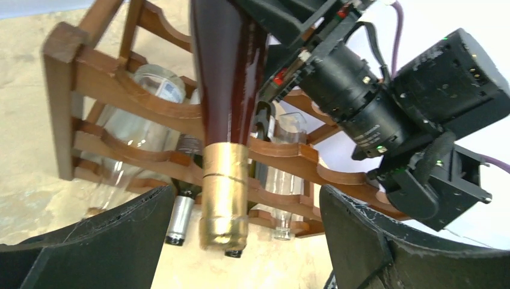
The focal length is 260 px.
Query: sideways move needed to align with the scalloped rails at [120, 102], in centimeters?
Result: left: 9.8
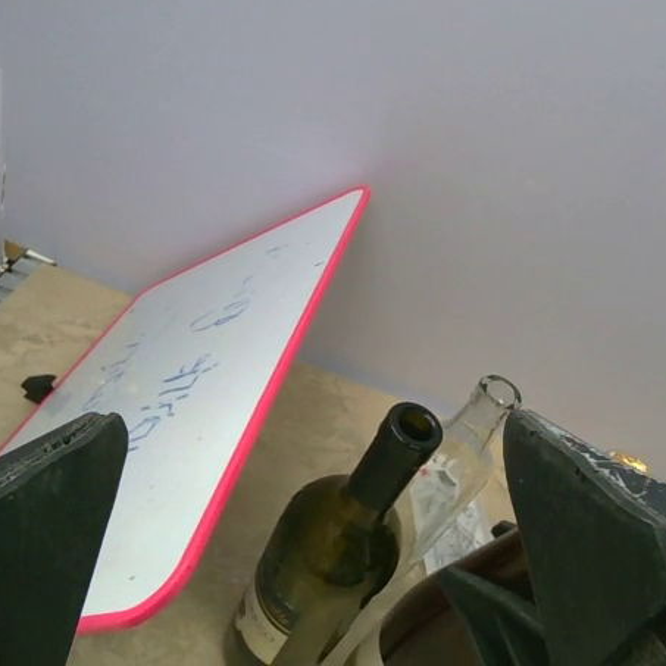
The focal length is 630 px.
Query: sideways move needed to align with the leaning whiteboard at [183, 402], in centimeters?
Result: left: 8.9
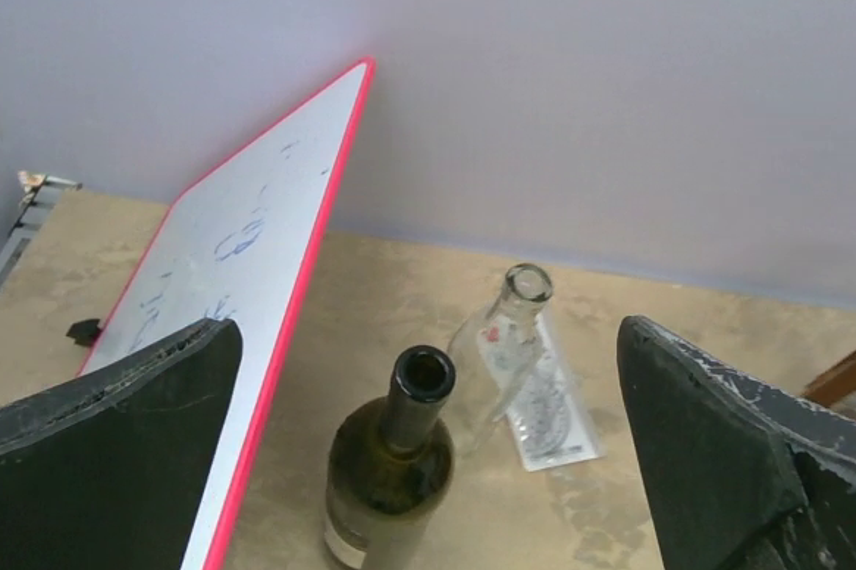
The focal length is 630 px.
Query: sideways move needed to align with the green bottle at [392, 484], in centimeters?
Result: left: 2.9
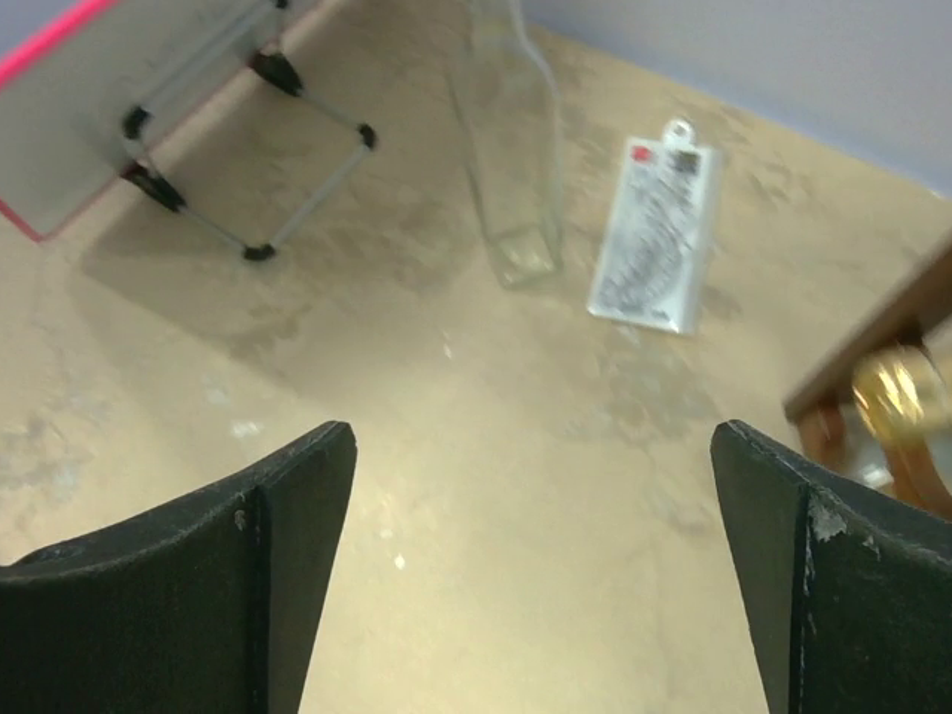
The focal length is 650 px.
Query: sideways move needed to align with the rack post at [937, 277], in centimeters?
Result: right: 17.2
